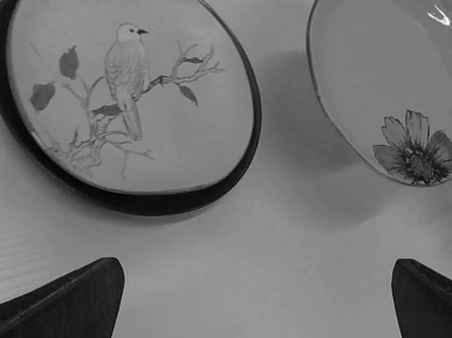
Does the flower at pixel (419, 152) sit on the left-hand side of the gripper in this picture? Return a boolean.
False
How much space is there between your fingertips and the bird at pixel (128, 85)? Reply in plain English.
The distance separating the bird at pixel (128, 85) from the fingertips is 11.0 inches.
